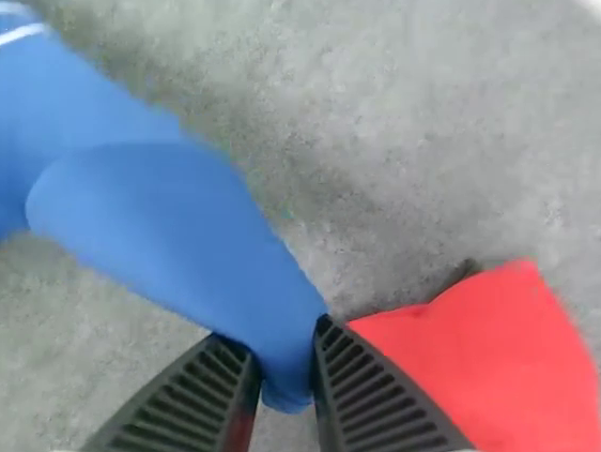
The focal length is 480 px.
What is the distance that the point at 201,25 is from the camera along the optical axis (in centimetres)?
31.6

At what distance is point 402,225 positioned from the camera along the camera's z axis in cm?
34.2

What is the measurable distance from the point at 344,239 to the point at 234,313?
0.22 m

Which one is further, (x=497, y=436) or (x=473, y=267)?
(x=473, y=267)

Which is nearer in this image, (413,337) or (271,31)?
(413,337)

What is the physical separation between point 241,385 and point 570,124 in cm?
38.2

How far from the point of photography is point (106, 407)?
11.34 inches

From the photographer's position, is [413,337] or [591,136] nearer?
[413,337]

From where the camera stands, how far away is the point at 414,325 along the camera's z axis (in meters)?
0.29

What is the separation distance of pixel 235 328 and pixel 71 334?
0.21 metres

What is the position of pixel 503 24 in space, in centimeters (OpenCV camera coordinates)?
(15.7, -15.7, 37.2)

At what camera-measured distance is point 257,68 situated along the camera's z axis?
323 millimetres

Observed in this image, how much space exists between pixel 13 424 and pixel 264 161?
8.28 inches

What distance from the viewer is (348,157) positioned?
1.100 ft

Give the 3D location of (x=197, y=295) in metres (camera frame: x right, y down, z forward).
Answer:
(-0.024, 0.016, 0.115)

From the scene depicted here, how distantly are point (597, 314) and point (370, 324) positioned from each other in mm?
221

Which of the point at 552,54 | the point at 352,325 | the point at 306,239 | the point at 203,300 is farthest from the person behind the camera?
the point at 552,54

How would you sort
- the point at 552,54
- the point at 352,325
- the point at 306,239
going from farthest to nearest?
the point at 552,54 > the point at 306,239 > the point at 352,325

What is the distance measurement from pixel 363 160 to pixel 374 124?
1.07 inches

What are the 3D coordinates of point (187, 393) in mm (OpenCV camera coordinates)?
(-22, 33, 95)

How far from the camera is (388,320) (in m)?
0.29

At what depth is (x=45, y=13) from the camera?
0.964 feet

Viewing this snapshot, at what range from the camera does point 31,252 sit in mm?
284
